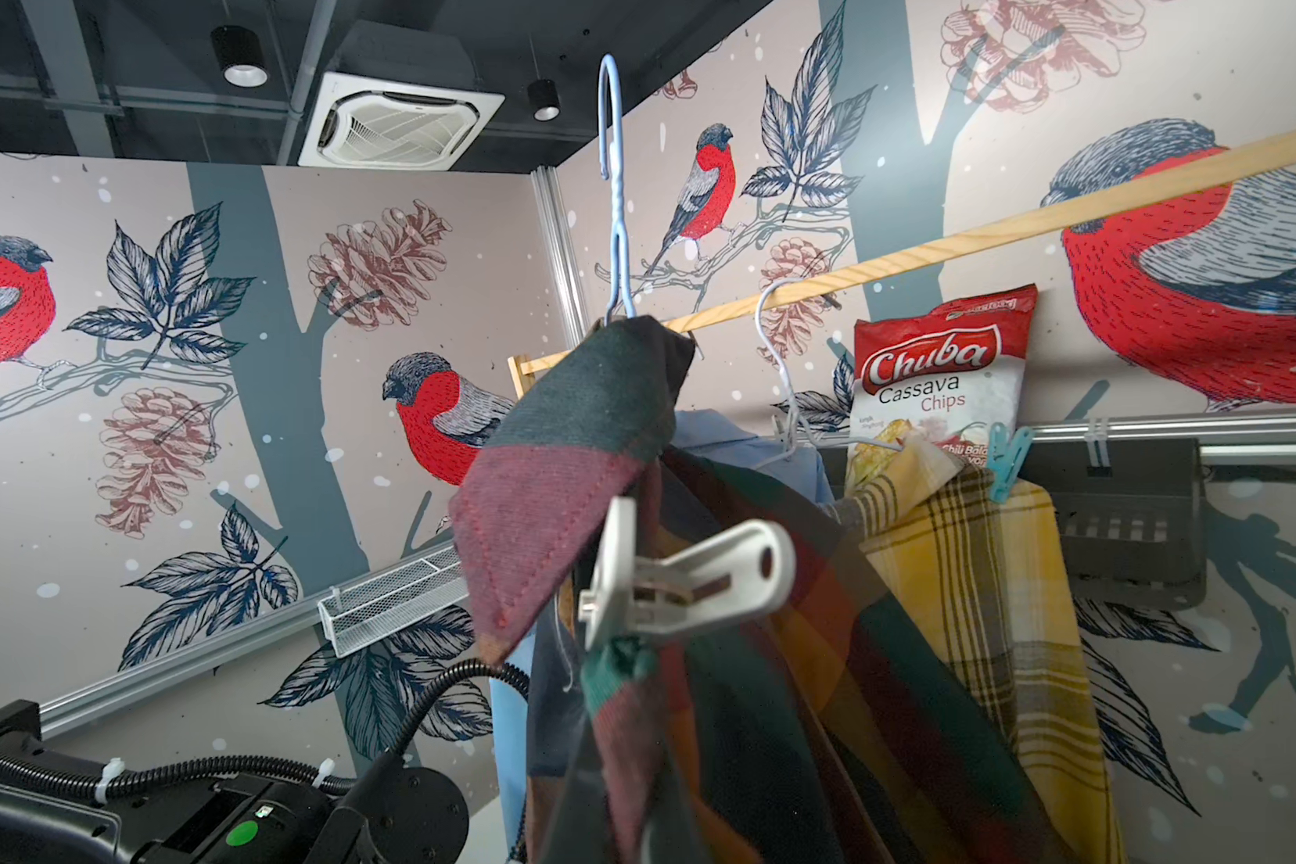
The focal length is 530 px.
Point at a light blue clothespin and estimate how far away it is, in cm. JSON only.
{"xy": [1008, 449], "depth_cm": 37.9}
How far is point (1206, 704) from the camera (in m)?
0.506
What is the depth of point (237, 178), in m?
0.715
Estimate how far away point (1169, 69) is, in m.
0.432
